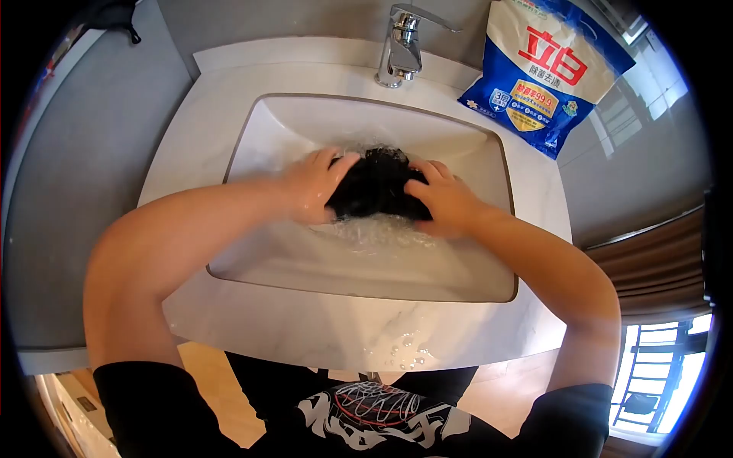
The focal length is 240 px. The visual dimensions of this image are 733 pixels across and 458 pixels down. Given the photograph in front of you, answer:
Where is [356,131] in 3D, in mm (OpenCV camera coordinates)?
(-6, -208, 401)

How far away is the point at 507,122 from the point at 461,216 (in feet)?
0.735

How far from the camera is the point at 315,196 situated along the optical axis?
323mm

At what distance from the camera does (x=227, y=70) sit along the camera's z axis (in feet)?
1.046

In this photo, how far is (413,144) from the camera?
0.424m

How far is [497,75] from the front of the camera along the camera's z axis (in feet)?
0.845

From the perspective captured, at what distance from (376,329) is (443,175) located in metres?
0.249

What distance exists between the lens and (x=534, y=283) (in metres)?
0.234

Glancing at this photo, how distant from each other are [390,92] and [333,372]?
0.686 meters

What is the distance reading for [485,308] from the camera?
10.87 inches

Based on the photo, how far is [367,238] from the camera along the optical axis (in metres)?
0.403

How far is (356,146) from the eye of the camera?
1.399ft

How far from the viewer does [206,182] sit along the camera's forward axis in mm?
264

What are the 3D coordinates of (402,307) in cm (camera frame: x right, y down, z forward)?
(5.0, 7.5, 26.9)

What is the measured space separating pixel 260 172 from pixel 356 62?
0.273 m

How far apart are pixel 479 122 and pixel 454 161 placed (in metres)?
0.100

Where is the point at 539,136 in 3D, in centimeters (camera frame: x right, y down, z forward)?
(34.8, -20.7, 31.9)

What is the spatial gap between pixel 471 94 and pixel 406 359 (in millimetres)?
434
